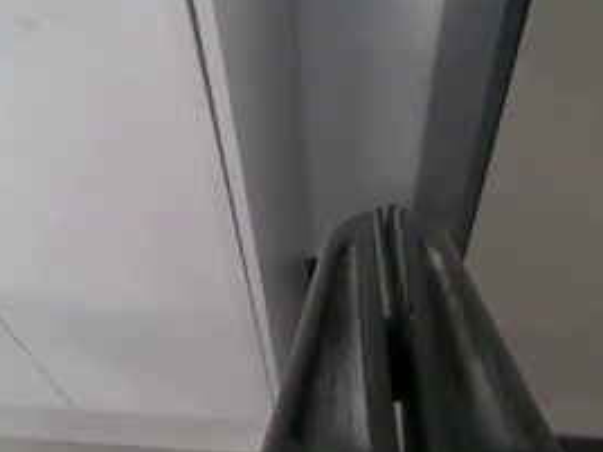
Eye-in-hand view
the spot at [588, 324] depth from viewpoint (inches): 28.0
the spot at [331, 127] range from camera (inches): 37.3
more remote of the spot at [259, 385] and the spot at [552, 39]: spot at [259, 385]
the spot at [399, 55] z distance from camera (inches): 33.7
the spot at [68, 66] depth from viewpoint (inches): 19.3
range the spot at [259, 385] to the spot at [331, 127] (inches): 13.2
